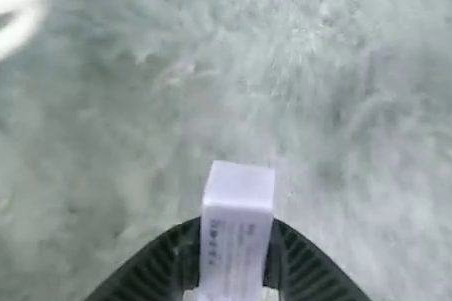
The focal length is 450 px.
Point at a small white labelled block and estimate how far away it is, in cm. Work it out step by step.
Position in the image: (238, 205)
Edge pixels: (200, 262), (263, 270)
Span in pixels = sqrt((263 - 200)**2 + (270 - 262)**2) = 64 px
Physical span ~ 1.8 cm
Distance from the camera = focal length * physical span / span in pixels = 450 * 1.8 / 64 = 12.7 cm
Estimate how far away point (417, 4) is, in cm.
16.8
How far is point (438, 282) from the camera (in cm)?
21.1
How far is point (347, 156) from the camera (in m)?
0.190
